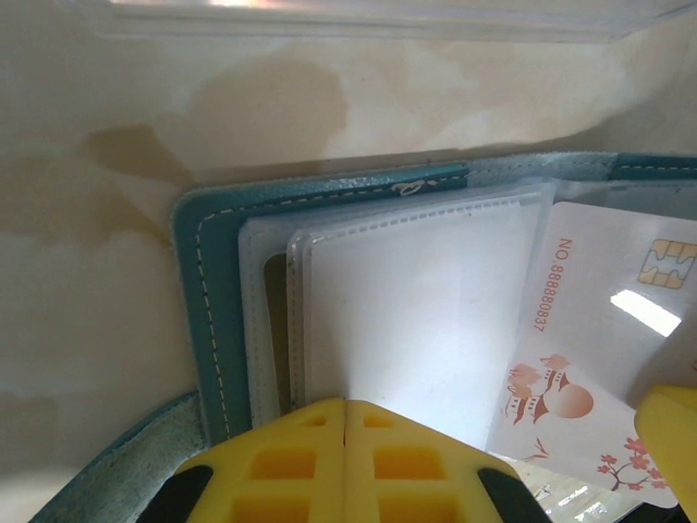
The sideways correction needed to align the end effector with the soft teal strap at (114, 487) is 4.1 cm to the left.
